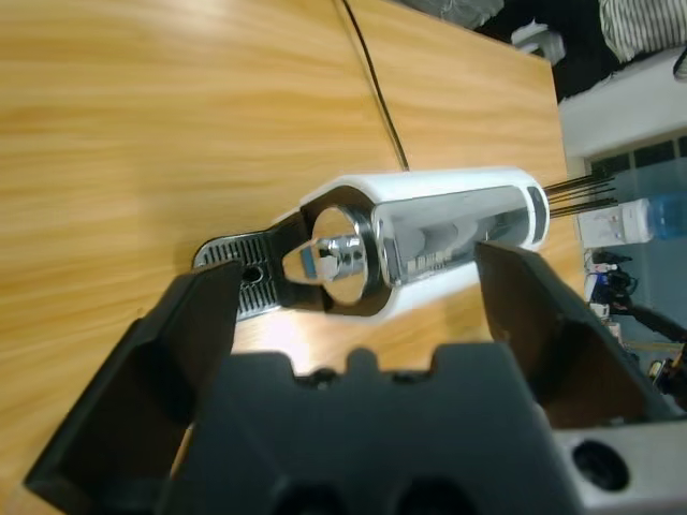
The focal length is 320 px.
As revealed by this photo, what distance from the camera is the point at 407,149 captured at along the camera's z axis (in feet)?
1.63

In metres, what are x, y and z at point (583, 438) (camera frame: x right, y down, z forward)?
(0.035, 0.024, 0.047)

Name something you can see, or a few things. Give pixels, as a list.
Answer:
- black cable (375, 92)

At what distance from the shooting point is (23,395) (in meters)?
0.24

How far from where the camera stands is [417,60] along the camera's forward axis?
1.689 feet

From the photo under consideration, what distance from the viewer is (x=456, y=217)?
0.23 meters

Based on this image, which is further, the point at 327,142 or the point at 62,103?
the point at 327,142

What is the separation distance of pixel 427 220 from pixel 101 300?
0.918 feet

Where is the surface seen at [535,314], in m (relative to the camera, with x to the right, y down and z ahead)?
(0.049, 0.010, 0.084)

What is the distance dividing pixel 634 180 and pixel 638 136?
0.35 metres

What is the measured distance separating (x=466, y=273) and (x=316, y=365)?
0.23 m

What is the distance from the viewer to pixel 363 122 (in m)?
0.45

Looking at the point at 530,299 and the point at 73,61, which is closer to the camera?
the point at 530,299

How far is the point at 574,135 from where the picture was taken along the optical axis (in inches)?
88.02

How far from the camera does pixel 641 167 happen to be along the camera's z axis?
2.22 meters

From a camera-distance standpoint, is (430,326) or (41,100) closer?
(41,100)

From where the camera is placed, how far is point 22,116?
0.24 metres

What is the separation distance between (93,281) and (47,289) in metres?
0.03
